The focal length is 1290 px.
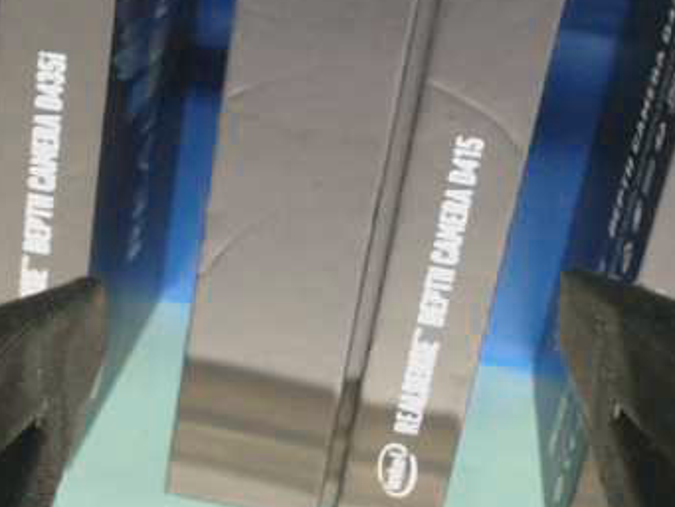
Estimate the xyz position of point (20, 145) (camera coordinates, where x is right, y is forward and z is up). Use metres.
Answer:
(-0.058, 0.234, 0.020)

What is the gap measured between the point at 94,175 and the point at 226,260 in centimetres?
2.9

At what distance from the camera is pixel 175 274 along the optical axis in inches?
13.05

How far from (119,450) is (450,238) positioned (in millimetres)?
149

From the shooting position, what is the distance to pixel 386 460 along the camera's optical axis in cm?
25.1

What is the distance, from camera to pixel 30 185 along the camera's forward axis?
0.776 feet

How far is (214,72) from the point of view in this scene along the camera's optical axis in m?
0.31

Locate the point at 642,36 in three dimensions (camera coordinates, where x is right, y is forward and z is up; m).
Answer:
(0.066, 0.279, 0.047)

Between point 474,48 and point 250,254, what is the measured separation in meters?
0.06

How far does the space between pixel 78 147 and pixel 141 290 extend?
77 millimetres

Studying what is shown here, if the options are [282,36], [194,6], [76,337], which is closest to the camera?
[76,337]

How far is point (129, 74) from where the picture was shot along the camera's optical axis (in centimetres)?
24.8

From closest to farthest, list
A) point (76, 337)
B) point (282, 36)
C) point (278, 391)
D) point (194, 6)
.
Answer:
point (76, 337)
point (282, 36)
point (278, 391)
point (194, 6)

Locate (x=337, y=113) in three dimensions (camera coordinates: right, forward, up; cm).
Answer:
(0.0, 22.5, 2.4)

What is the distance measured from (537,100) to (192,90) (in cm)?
11.8

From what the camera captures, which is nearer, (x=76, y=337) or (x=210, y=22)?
(x=76, y=337)

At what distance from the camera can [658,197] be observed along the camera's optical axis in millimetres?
228

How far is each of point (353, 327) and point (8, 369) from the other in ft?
0.41

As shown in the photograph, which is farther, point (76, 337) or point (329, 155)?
point (329, 155)

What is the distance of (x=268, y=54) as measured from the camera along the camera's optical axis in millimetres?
223

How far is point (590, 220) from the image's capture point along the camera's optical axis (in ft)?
0.96

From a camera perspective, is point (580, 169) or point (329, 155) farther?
point (580, 169)

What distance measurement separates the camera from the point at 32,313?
0.430 ft
